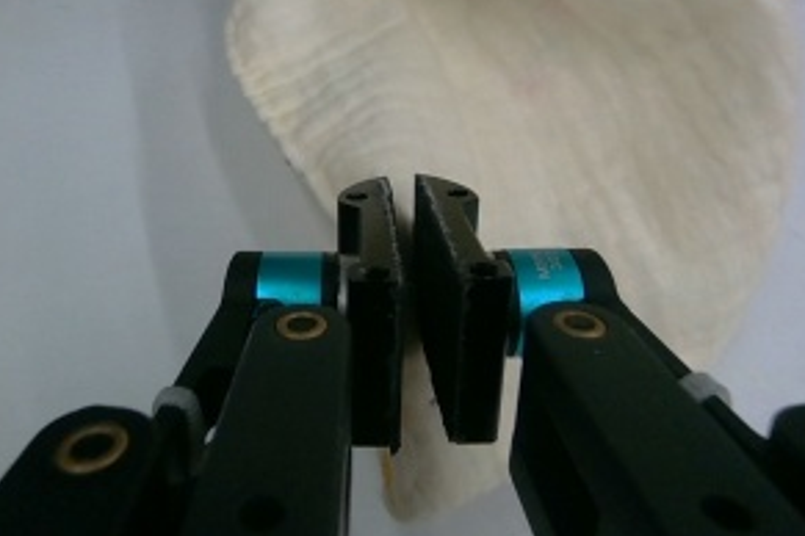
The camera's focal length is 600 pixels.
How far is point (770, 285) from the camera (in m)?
0.157
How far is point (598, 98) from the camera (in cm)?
18.3
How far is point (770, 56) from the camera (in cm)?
19.2
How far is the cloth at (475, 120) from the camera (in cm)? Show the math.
Real size ≈ 16.0 cm
Endpoints: (264, 120), (792, 120)
Apparent size = 792 - 264 = 528 px
Depth = focal length × real size / apparent size = 600 × 16.0 / 528 = 18.2 cm
